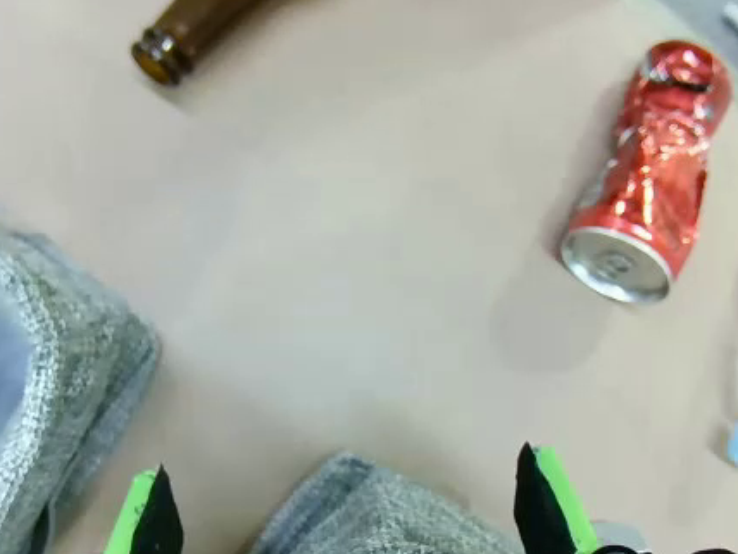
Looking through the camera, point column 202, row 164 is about 0.25 metres away.
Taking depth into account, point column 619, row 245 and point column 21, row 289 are 0.21 metres apart.
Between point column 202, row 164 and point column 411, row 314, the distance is 0.11 metres.
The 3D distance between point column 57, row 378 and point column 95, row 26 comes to 0.20 metres.
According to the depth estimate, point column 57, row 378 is 0.13 metres from the camera.
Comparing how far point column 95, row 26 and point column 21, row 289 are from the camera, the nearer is point column 21, row 289.
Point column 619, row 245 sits 0.24 metres from the camera.
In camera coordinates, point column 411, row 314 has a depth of 0.26 metres.
